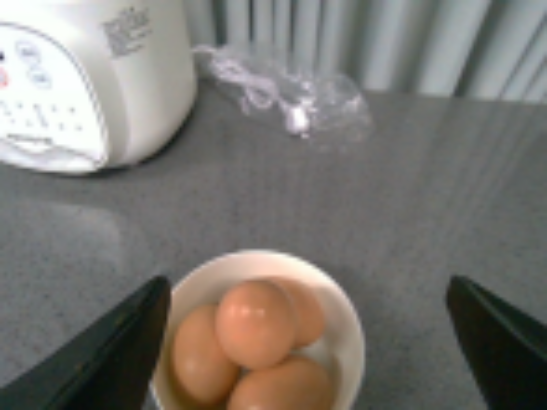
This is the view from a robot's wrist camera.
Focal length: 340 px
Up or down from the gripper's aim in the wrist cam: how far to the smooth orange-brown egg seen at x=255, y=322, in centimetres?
5.6 down

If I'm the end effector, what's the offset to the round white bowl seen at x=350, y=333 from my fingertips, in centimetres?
3.6 right, 8.9 down, 5.6 forward

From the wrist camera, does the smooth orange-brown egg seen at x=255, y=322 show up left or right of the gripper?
left

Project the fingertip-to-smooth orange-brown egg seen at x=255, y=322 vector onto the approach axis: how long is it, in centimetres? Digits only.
3.6

